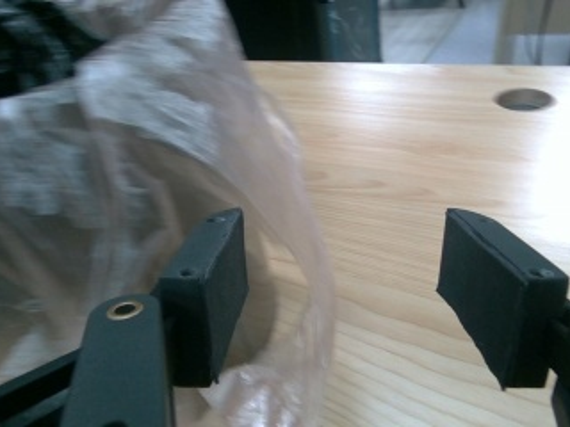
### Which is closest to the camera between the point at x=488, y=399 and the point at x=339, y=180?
Should be the point at x=488, y=399.

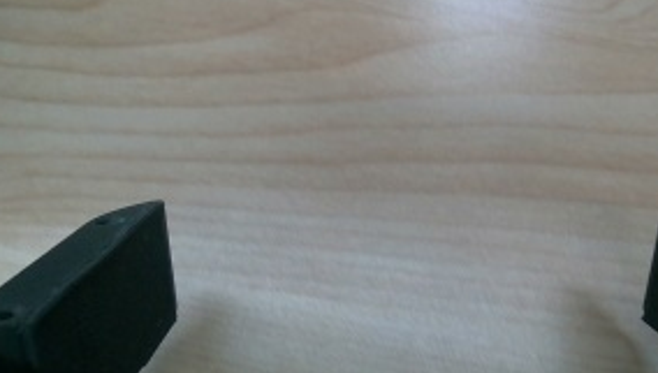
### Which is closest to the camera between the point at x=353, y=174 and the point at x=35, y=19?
Should be the point at x=353, y=174.

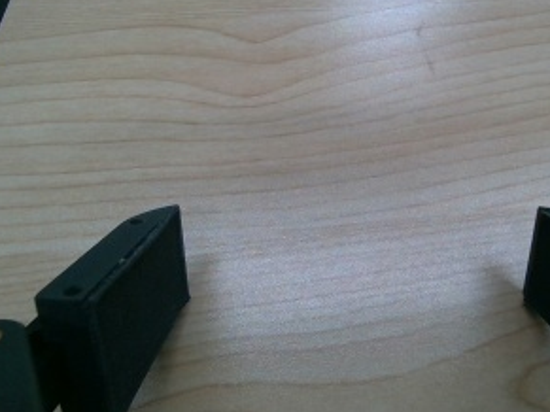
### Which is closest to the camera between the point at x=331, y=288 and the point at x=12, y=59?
Should be the point at x=331, y=288.

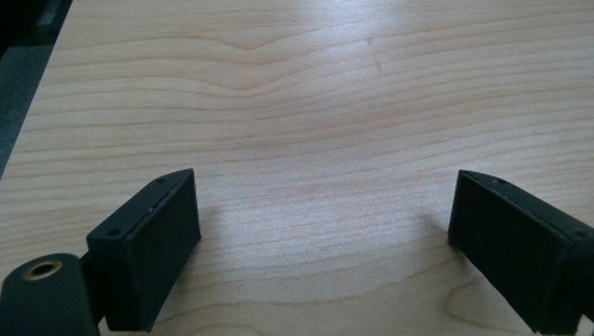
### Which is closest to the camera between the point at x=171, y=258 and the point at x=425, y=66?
Should be the point at x=171, y=258.

